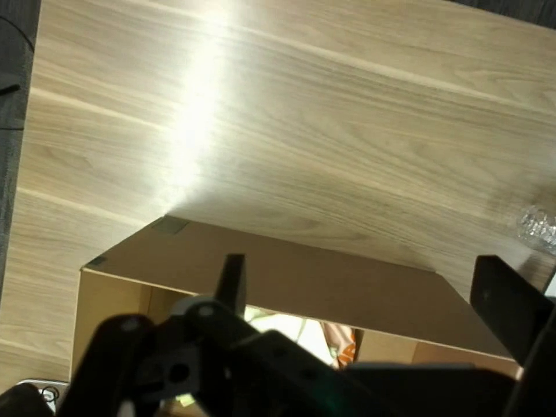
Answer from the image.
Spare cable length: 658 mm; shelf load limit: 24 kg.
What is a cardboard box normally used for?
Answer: It is normally used for storing, packing or shipping things.
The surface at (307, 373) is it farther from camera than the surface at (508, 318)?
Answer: no
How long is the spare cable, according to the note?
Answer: The spare cable is 658 mm long.
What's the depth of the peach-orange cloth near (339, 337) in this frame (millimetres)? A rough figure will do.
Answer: Depth: 661 mm.
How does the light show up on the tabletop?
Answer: There is a bright streak of glare on the upper left part of the tabletop.
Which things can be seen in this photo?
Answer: A wood-grain table, an open cardboard box with fabric-like items inside, a clear plastic-looking object, and dark gripper parts are in view.
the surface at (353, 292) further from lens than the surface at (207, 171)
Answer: no
